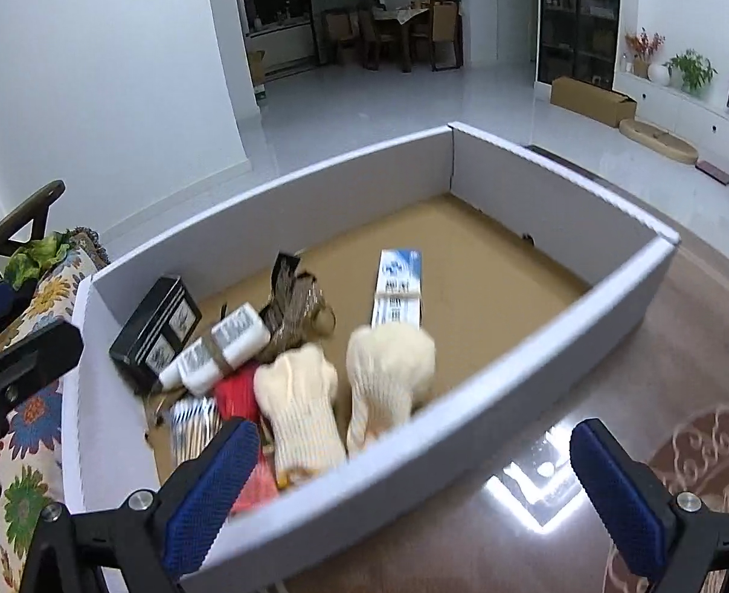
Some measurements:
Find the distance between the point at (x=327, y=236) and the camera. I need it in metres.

~0.435 m

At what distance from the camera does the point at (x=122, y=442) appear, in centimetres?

~23.5 cm

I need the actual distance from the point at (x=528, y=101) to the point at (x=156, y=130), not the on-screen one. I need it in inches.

~103.0 in

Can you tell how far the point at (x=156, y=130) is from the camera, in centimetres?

~153.1 cm

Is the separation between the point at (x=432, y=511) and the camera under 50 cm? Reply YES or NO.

YES

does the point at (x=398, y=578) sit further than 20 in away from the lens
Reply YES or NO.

NO

